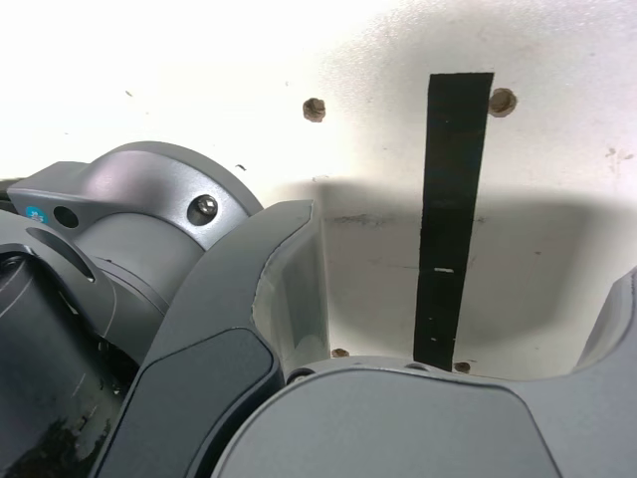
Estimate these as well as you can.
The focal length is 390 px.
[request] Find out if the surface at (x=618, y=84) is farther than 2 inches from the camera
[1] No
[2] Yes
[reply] [2]
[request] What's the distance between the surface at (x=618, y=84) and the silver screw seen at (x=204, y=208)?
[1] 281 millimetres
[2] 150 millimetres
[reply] [2]
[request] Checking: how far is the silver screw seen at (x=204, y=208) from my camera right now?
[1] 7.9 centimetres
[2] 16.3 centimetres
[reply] [2]
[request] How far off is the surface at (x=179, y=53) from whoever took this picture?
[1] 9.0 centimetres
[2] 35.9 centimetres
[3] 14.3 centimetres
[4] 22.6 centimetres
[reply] [3]
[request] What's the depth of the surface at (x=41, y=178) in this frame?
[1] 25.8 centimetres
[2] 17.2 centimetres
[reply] [2]
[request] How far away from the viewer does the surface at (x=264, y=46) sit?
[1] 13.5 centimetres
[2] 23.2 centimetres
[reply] [1]
